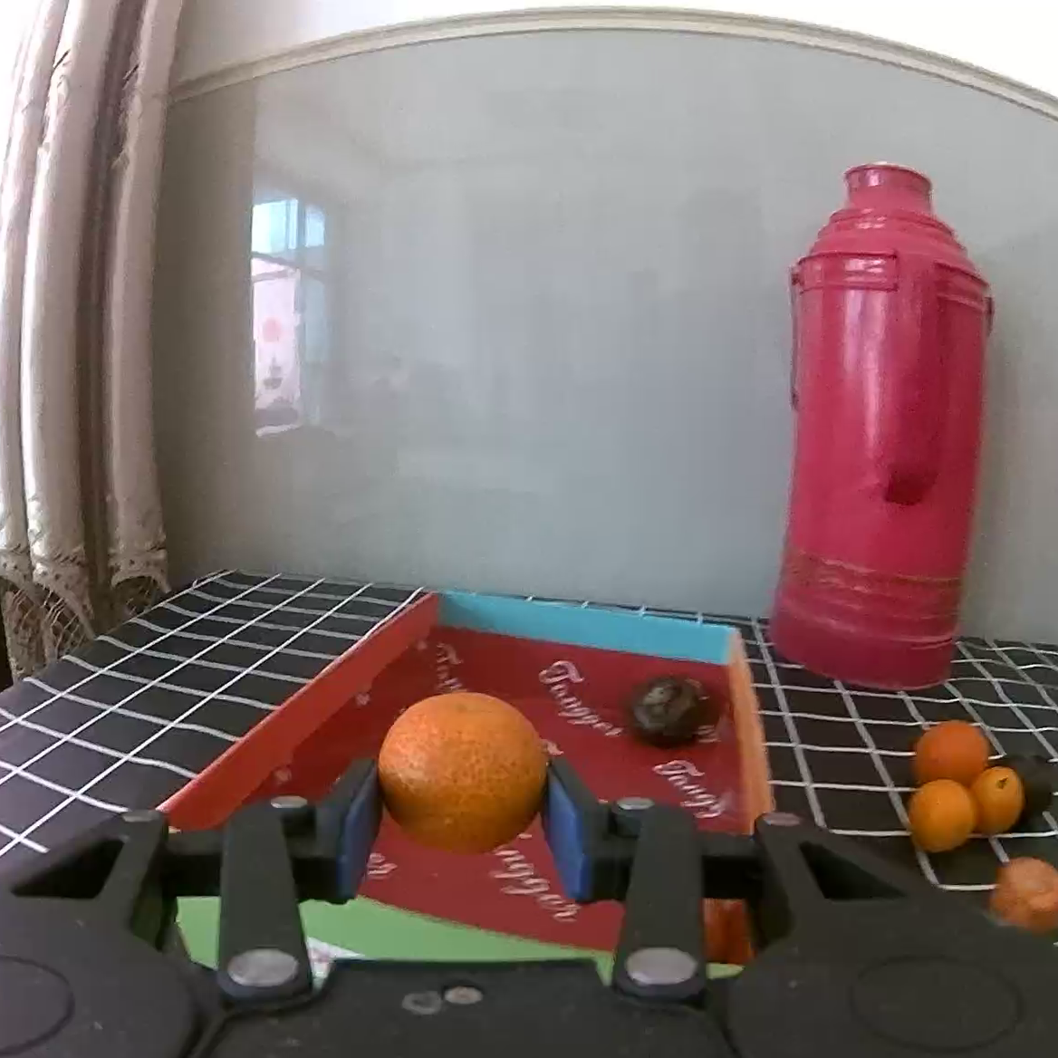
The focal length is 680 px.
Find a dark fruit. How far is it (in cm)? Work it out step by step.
Location: (669, 709)
Endpoints: (673, 676), (673, 745)
Size in pixels = 745 - 676 = 69 px
True size ≈ 3.4 cm
Distance from the camera = focal length × true size / size in pixels = 680 × 3.4 / 69 = 33.5 cm
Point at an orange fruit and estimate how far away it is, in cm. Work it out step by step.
Location: (463, 762)
Endpoints: (448, 849), (474, 693)
Size in pixels = √((474 - 448)² + (849 - 693)²) = 158 px
True size ≈ 3.1 cm
Distance from the camera = focal length × true size / size in pixels = 680 × 3.1 / 158 = 13.3 cm
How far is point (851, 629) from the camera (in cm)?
39.6
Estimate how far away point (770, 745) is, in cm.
33.1
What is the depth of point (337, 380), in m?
0.59
